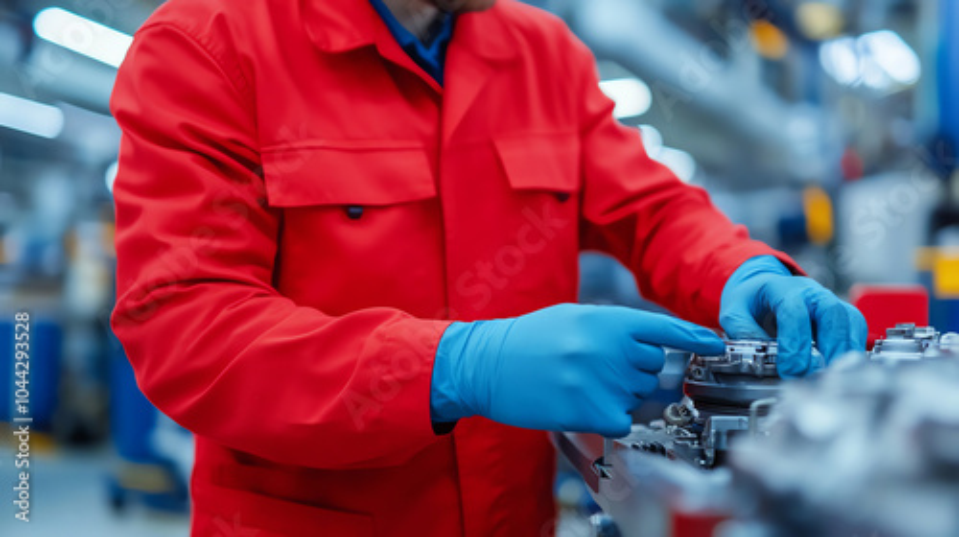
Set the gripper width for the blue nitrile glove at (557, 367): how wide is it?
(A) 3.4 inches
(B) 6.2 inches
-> (A) 3.4 inches
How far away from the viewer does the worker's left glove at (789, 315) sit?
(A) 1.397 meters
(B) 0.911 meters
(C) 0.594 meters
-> (B) 0.911 meters
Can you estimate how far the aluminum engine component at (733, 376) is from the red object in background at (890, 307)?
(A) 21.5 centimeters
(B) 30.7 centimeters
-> (B) 30.7 centimeters
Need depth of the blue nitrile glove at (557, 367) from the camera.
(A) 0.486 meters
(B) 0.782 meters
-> (B) 0.782 meters
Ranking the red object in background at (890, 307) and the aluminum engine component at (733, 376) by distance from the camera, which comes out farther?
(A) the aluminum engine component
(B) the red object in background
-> (B) the red object in background
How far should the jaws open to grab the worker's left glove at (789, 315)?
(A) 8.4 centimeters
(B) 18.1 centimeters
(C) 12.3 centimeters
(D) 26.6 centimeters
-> (A) 8.4 centimeters
